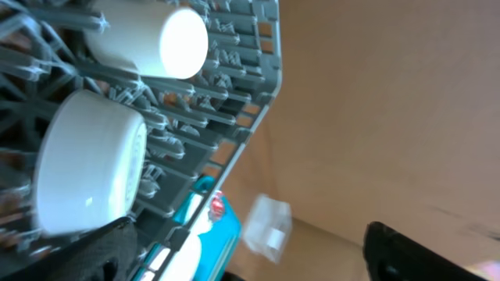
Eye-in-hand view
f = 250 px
the dishwasher rack or the white cup seen at x=91, y=157 farther away ... The dishwasher rack
the white cup seen at x=91, y=157_width ... 8.1 cm
